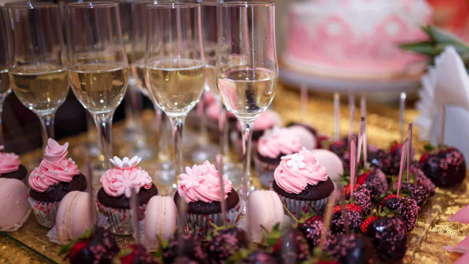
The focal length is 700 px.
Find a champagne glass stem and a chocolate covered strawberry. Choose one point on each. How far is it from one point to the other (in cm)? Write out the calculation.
Champagne glass stem: at (246, 156), depth ~ 65.0 cm
Chocolate covered strawberry: at (387, 235), depth ~ 54.2 cm
Difference in the image plane ~ 12.2 cm
Depth difference = 65.0 - 54.2 = 10.8 cm
Straight-line distance = sqrt(difference in the image plane**2 + depth difference**2) = sqrt(12.2**2 + 10.8**2) = 16.3 cm
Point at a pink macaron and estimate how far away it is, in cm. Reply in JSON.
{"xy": [159, 221], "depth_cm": 55.3}
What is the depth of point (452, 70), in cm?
72.6
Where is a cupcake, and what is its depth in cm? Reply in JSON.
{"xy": [53, 182], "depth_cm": 60.2}
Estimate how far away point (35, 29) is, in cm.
64.3
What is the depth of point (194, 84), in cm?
61.2
